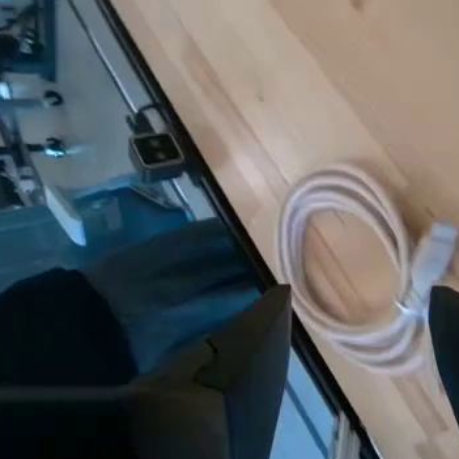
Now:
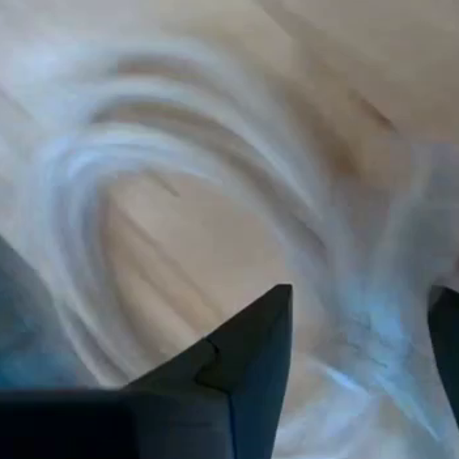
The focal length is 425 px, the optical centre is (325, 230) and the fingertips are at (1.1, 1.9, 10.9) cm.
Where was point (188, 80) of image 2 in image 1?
[352, 178]
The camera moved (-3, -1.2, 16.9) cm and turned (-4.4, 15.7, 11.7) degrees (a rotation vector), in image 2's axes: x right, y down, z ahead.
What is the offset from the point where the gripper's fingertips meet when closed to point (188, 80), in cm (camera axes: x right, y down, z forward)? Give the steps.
Match in image 1: (352, 178)
Lens distortion: small
Corrected for the turn = (352, 178) rotated by (4.4, -15.7, -11.7) degrees = (219, 150)
Parallax in y = 150 − 80 = 70 px
Pixels from centre = 150 − 230 = -80 px
Depth = (focal length × move down − pixels from centre × move ahead) ÷ parallax = (425 × (-1.2) − (-80) × 16.9) ÷ 70 = (-510 − (-1352)) ÷ 70 = 842 ÷ 70 = 12.0 cm
Right of the camera = (x − centre x) × depth ÷ focal length = (188 − 325) × 12.0 ÷ 425 = -3.9 cm
Down from the camera = (y − centre y) × depth ÷ focal length = (80 − 230) × 12.0 ÷ 425 = -4.2 cm
Offset = (right, down, depth) − fingertips = (-3.9, -4.2, 12.0) − (1.1, 1.9, 10.9) = (-5.0, -6.1, 1.1) cm
Would the fingertips close on that exact spot? no
